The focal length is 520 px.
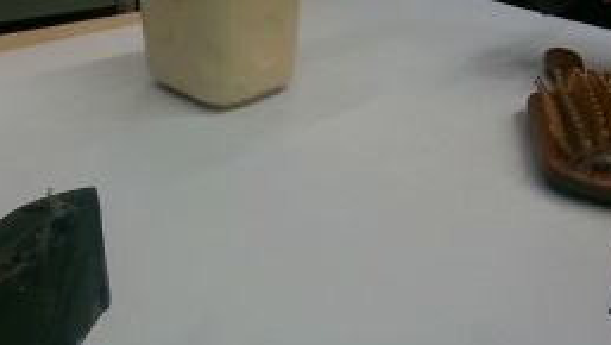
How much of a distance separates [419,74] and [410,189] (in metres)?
0.17

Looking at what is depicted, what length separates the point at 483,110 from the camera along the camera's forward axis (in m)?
0.37

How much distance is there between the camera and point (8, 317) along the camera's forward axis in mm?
64

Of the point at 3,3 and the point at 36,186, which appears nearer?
the point at 36,186

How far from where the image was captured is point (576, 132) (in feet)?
0.94

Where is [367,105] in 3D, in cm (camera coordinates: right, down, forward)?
(4.3, -4.6, 35.6)

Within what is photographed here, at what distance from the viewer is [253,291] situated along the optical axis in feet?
0.65

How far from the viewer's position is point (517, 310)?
0.20 meters

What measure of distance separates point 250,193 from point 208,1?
0.376 ft

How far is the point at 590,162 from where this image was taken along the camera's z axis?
0.27 metres

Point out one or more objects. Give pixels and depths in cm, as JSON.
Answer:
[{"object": "cup", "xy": [217, 1], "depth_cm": 28.9}]

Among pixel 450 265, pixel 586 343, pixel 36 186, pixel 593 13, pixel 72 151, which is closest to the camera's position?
pixel 586 343

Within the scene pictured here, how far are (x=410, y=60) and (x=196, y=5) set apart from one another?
213 mm

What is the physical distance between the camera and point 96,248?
86mm

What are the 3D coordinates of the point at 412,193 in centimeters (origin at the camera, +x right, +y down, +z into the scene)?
(5.5, 1.1, 26.5)

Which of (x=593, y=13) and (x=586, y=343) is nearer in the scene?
(x=586, y=343)

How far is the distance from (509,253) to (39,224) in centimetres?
20.6

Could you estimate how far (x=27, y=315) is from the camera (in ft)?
0.22
